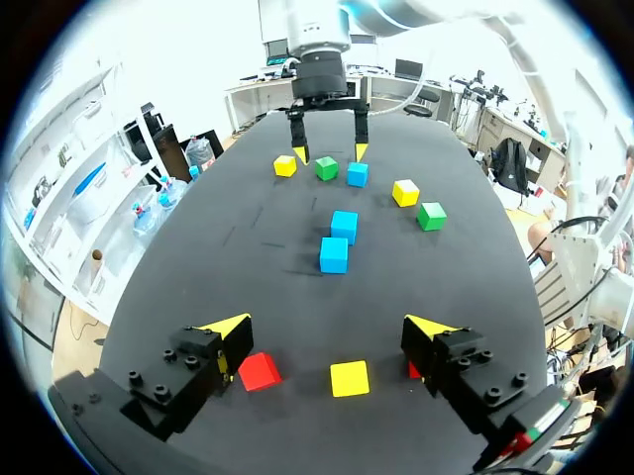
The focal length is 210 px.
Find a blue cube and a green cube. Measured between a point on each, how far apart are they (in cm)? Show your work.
Blue cube: pixel (333, 256), depth ≈ 22.6 cm
Green cube: pixel (432, 217), depth ≈ 25.8 cm
Offset in the image plane ≈ 14.6 cm
Depth offset = 25.8 − 22.6 = 3.2 cm
Total distance = √(offset in the image plane² + depth offset²) = √(14.6² + 3.2²) = 14.9 cm
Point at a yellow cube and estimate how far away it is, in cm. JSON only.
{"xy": [349, 376], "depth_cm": 14.8}
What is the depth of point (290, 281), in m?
0.242
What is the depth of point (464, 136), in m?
1.921
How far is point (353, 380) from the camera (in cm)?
14.6
